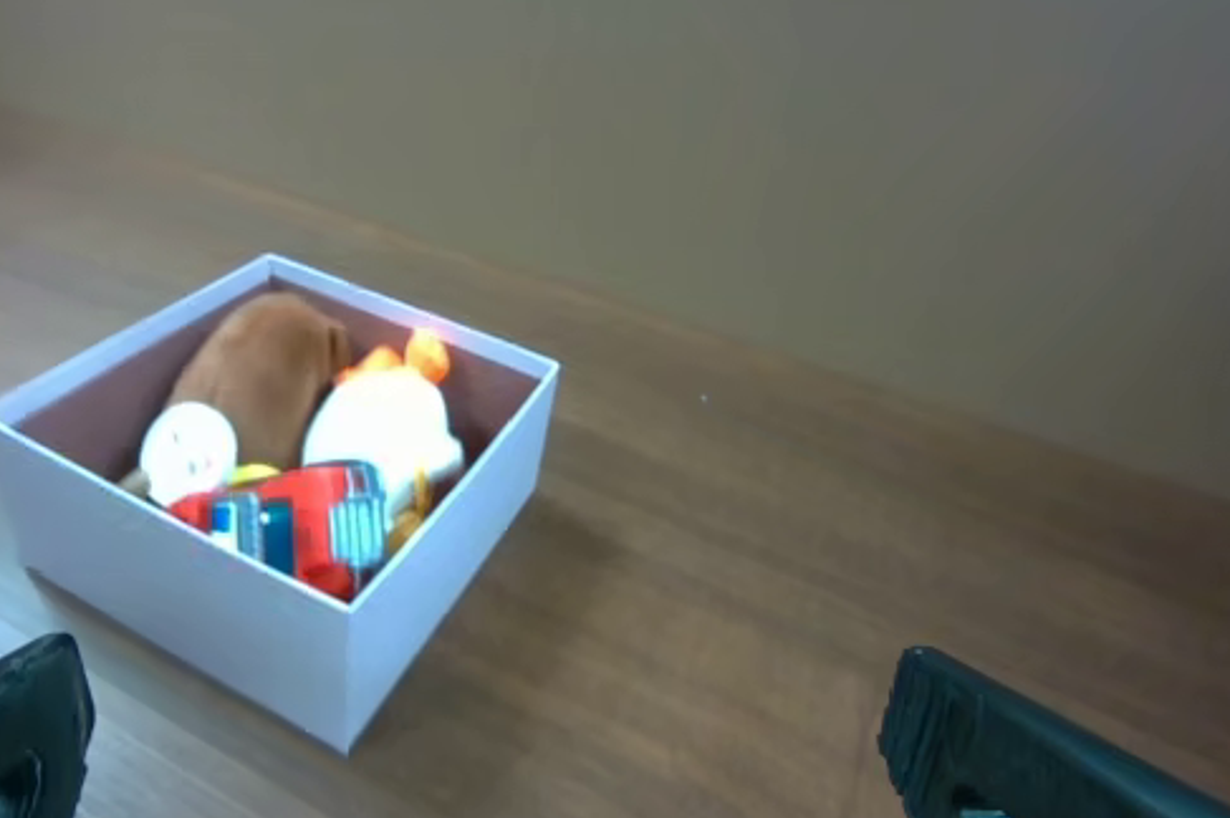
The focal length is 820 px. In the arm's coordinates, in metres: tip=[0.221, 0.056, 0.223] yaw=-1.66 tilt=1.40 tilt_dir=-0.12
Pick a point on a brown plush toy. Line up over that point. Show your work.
Brown plush toy: at (271, 357)
Where the gripper would land: below the picture
Offset right in the picture ~ -0.094 m
Offset up in the picture ~ 0.283 m
Picture right, in the arm's axes = (cos(yaw), sin(yaw)) = (cos(-1.66), sin(-1.66)) = (-0.089, -0.996)
Picture up, in the arm's axes = (-sin(yaw), cos(yaw)) = (0.996, -0.089)
Move = offset right * picture right + offset up * picture up = -0.094 * (-0.089, -0.996) + 0.283 * (0.996, -0.089) = (0.290, 0.068) m
Goal = tip + move = (0.221, 0.056) + (0.290, 0.068) = (0.511, 0.124) m
Distance to move = sqrt(0.290**2 + 0.068**2) = 0.298 m
Lined up to begin with (within 0.02 m)? 0.298 >= 0.02, so no
